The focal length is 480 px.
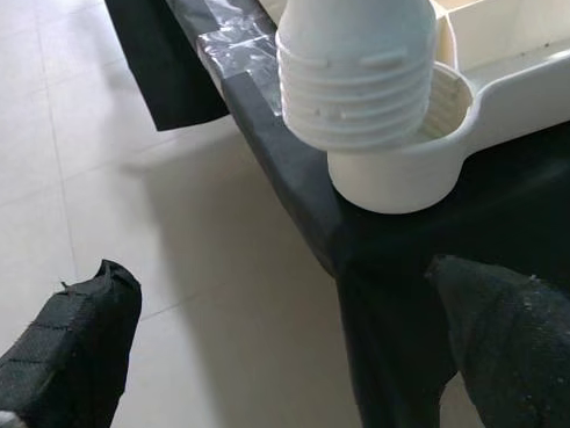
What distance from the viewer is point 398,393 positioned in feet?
0.695

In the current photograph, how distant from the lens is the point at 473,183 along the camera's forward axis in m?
0.210

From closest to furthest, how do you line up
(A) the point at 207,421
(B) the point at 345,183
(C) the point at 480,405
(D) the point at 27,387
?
(D) the point at 27,387, (C) the point at 480,405, (B) the point at 345,183, (A) the point at 207,421

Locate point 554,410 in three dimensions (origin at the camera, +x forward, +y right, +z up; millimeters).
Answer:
(68, 38, -28)

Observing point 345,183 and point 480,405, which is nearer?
point 480,405

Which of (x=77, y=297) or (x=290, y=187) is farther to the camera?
(x=290, y=187)

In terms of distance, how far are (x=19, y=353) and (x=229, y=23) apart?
0.315m

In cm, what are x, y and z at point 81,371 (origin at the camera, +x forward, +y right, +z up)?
(7.0, -3.1, -2.4)

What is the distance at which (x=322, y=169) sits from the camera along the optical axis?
24.0 cm

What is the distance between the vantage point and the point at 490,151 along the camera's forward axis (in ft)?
0.720

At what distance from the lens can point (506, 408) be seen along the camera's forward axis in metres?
0.079

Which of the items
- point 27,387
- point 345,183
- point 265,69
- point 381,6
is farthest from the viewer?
point 265,69

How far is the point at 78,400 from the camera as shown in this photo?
0.069 m

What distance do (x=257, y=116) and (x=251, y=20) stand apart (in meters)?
0.102

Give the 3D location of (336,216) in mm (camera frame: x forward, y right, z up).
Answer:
(216, 23, -1)

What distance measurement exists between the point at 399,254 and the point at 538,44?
0.460ft

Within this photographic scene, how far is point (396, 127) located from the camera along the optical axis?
0.555 ft

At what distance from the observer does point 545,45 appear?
25.6cm

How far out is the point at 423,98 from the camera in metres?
0.168

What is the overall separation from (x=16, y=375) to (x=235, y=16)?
32.7 cm

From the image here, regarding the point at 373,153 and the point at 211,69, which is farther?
the point at 211,69

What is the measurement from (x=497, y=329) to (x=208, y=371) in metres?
0.888

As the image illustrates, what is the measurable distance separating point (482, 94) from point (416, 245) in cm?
6.4
